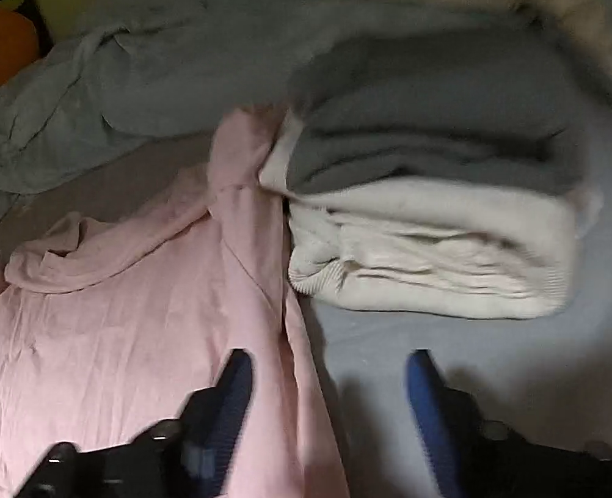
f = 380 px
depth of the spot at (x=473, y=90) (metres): 0.13
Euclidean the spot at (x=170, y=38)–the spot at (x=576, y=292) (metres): 0.52
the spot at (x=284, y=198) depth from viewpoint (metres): 0.22
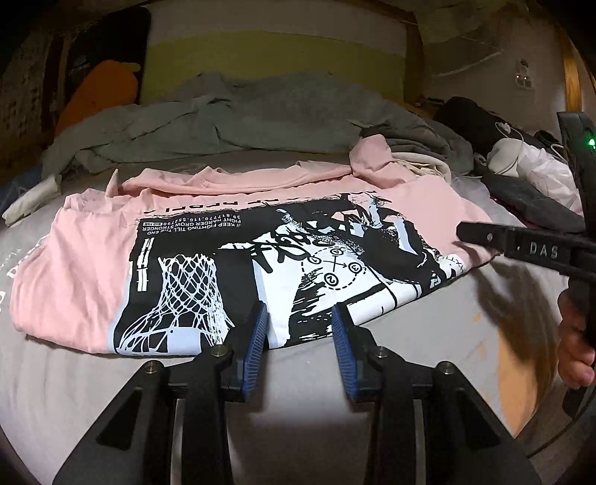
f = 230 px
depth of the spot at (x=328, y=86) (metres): 0.72
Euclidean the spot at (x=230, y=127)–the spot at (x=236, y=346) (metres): 0.58
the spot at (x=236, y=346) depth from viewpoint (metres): 0.08
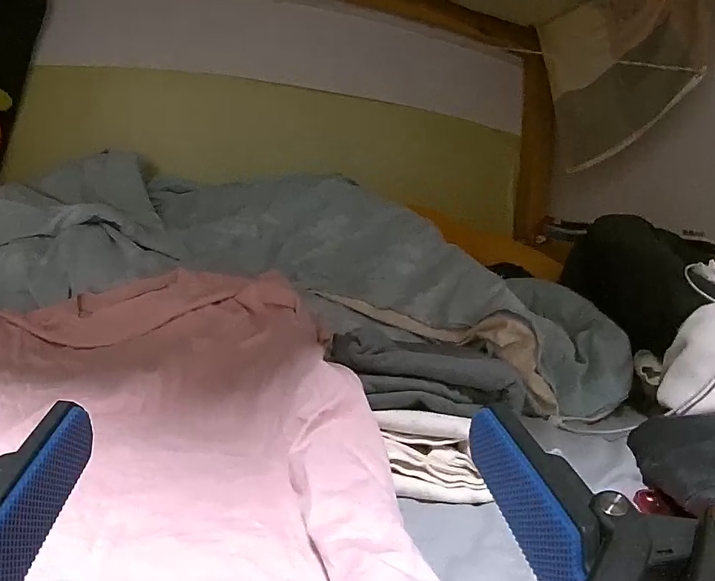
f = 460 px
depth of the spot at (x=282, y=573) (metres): 0.19
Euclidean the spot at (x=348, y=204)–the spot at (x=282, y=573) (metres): 0.76
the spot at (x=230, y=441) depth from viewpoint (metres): 0.32
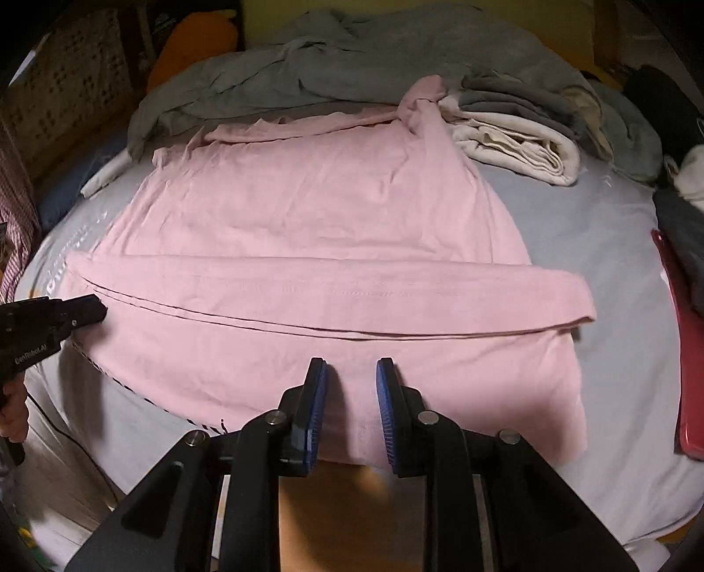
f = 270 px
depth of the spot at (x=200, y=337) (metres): 0.14
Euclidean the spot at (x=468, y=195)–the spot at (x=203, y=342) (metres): 0.20
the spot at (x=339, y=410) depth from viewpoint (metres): 0.11
